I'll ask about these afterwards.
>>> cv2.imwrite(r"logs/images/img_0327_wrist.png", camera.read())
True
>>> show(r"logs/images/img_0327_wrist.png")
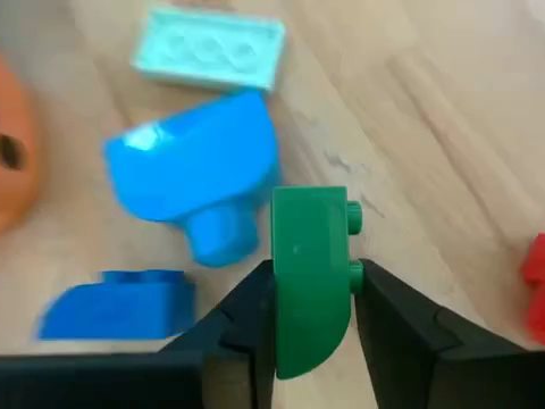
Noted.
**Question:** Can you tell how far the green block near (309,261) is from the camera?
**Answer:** 9.0 cm

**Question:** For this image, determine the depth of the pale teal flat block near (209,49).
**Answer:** 16.5 cm

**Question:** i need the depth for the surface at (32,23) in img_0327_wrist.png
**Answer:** 19.4 cm

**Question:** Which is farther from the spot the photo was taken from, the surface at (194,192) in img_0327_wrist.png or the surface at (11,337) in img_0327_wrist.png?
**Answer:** the surface at (11,337) in img_0327_wrist.png

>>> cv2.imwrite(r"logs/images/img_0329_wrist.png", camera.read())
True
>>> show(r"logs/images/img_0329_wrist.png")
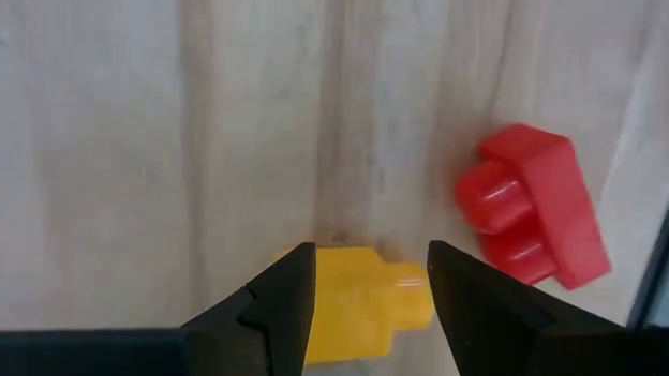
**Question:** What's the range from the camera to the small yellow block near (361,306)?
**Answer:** 11.9 cm

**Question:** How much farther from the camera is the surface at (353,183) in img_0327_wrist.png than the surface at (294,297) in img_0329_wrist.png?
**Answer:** 8.0 cm

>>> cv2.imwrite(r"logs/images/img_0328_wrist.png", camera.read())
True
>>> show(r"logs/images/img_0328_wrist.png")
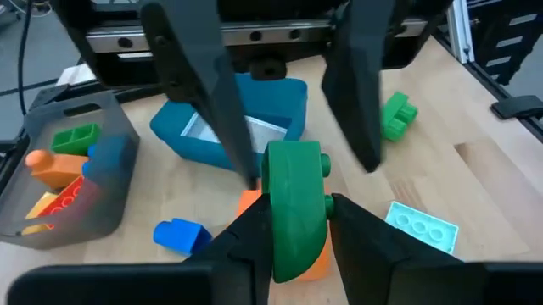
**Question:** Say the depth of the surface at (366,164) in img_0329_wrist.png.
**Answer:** 13.8 cm

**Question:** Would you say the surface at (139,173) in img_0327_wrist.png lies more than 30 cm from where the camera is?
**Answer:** no

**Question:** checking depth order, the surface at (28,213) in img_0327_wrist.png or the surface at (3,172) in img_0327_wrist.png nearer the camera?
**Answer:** the surface at (3,172) in img_0327_wrist.png

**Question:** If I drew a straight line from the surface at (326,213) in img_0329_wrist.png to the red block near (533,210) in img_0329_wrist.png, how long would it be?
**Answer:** 7.7 cm

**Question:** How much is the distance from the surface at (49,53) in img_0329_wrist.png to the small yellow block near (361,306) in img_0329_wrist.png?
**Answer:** 12.8 cm

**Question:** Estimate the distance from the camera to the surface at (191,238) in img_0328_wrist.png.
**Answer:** 28.8 cm

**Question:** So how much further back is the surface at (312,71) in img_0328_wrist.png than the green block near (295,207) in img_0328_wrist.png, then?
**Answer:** 37.6 cm

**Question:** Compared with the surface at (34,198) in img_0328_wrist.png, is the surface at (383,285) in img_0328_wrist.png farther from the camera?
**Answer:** no

